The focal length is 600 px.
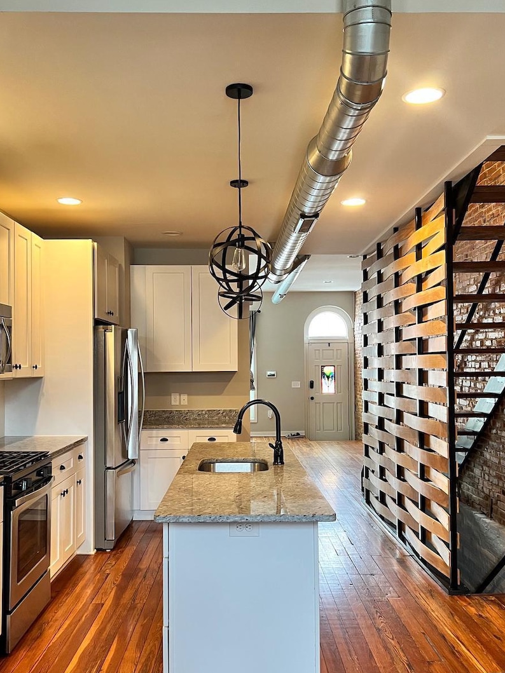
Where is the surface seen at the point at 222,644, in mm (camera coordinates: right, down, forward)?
(-121, 1261, 2431)

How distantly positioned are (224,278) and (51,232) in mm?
3097

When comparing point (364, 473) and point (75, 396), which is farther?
point (364, 473)

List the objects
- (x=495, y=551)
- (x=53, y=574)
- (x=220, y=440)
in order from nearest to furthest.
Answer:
(x=53, y=574) → (x=495, y=551) → (x=220, y=440)

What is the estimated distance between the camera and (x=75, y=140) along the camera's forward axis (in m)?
3.27

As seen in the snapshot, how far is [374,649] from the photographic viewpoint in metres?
3.09

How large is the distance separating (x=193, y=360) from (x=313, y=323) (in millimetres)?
6472

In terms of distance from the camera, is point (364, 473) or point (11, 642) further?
point (364, 473)

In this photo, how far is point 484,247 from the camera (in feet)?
16.6

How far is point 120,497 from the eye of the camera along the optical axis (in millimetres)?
5020

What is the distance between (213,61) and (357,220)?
292 cm

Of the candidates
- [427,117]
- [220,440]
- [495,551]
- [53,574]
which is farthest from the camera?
[220,440]

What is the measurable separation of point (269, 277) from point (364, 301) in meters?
1.07

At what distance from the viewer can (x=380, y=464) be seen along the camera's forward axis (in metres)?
5.70

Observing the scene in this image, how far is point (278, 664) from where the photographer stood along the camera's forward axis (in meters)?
2.43

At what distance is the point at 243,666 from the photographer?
243 cm

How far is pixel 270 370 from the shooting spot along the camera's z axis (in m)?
11.9

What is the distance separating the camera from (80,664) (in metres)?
2.90

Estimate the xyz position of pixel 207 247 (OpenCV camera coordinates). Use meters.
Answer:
(-0.47, -0.92, 6.25)

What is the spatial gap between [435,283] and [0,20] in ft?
9.85

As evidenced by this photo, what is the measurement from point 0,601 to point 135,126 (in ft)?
8.14

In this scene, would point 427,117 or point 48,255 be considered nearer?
point 427,117

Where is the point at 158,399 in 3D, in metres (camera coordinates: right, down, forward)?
(-0.97, 0.65, 6.17)
